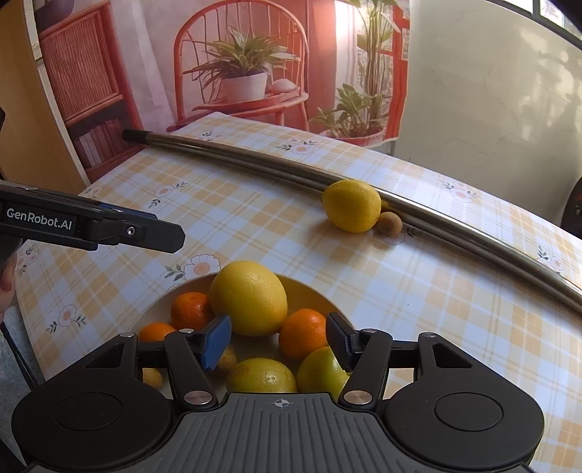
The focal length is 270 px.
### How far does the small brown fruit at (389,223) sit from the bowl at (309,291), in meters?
0.125 m

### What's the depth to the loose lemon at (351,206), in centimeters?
25.7 cm

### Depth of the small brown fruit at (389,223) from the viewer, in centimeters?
27.0 cm

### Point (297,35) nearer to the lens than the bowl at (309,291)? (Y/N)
N

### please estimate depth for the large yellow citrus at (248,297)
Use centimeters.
18.6 cm

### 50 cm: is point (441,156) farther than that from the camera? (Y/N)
Y

